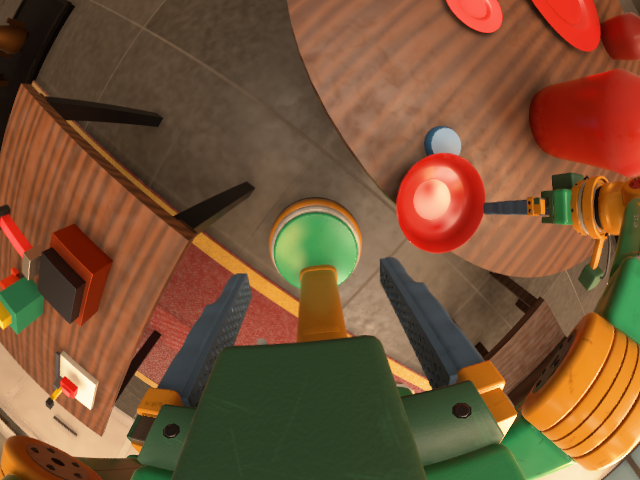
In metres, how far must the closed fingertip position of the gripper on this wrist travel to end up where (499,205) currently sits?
0.30

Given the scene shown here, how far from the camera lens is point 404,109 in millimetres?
420

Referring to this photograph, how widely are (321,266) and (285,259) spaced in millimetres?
151

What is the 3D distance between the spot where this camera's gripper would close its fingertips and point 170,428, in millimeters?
125

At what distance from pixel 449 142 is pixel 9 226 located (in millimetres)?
940

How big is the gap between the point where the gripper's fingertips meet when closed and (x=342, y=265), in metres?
0.98

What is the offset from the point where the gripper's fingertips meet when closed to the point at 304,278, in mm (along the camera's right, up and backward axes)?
(-57, -126, -889)

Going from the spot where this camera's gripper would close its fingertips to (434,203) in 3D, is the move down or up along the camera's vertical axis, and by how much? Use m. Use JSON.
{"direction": "up", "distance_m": 0.090}

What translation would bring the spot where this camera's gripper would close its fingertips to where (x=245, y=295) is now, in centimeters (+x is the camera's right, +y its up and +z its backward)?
(-4.0, -0.9, 1.3)

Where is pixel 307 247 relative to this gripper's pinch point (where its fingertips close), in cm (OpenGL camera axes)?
(-4.7, -0.7, -94.4)

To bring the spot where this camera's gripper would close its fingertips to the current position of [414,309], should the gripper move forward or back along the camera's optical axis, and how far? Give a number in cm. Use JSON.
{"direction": "back", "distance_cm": 6.0}

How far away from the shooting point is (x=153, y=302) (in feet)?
1.66

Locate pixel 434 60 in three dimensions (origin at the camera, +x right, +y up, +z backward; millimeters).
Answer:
(205, 322, -390)

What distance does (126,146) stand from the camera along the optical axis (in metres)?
1.13

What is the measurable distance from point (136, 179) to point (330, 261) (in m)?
1.06

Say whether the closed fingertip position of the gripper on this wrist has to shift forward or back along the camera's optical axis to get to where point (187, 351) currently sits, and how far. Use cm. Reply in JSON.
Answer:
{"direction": "back", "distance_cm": 7.5}

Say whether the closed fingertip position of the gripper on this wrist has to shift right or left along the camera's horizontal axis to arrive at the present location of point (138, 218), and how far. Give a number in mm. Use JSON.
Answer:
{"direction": "left", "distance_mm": 346}

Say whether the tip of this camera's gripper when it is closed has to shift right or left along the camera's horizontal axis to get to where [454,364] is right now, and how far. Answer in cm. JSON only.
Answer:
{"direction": "right", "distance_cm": 4.6}

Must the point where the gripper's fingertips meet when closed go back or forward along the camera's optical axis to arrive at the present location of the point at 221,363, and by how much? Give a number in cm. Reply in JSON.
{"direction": "back", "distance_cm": 12.4}

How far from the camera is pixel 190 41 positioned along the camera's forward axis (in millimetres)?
984
